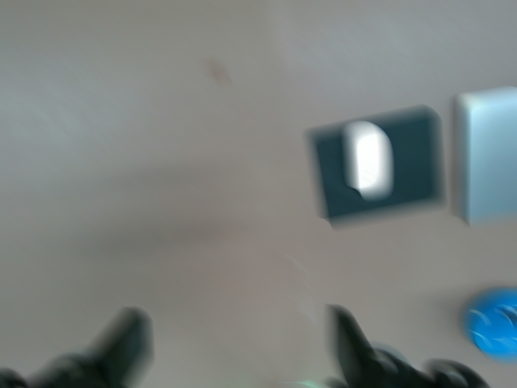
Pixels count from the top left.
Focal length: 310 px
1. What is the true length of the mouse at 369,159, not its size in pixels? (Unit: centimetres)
11.1 cm
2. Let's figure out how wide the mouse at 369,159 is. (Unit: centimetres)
6.0 cm
